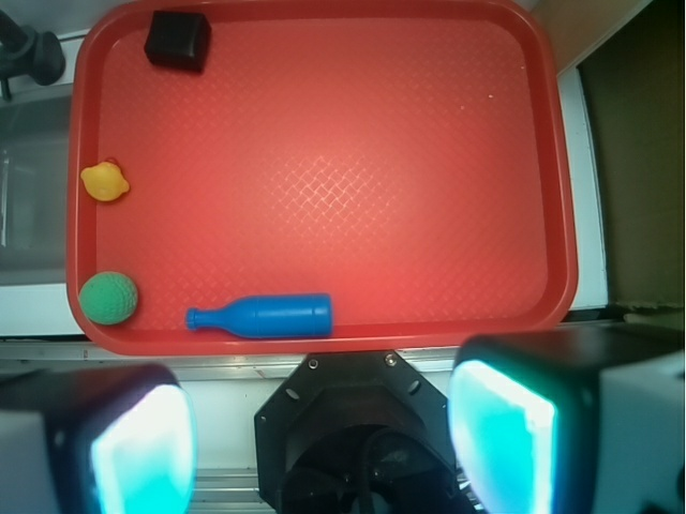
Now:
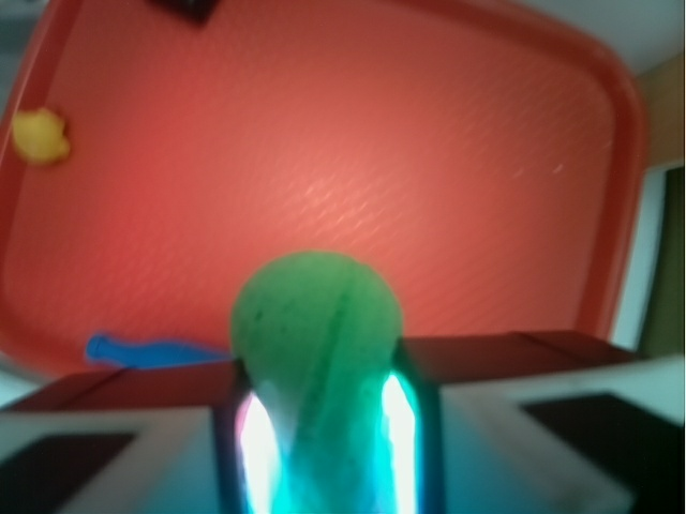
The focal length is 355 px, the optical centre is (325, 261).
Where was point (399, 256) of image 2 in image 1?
[394, 192]
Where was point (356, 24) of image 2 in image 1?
[311, 39]
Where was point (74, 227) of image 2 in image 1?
[148, 241]
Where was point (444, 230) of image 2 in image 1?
[420, 164]
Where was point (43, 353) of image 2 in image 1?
[149, 340]
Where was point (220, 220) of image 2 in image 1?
[255, 204]
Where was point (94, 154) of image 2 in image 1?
[149, 184]
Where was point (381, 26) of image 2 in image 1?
[329, 35]
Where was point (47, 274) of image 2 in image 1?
[136, 282]
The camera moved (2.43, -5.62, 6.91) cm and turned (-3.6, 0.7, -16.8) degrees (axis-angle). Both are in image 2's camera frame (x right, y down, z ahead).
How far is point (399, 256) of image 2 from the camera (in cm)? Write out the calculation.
In image 1: (394, 192)
Lens distortion: small
Without the rotation = (394, 192) rotated by (3.6, -0.7, 16.8) degrees = (411, 192)
Disparity in y = 192 - 256 = -64 px
Pixels from centre = 192 - 261 = -69 px
Depth = (focal length × move down - pixels from centre × move ahead) / disparity = (355 × (-5.62) - (-69) × 6.91) / (-64) = (-1995.1 - (-476.79)) / (-64) = -1518.31 / (-64) = 23.7 cm
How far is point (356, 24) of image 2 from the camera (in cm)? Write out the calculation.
In image 1: (311, 39)
Lens distortion: too large to triangulate
Depth ≈ 23.4 cm
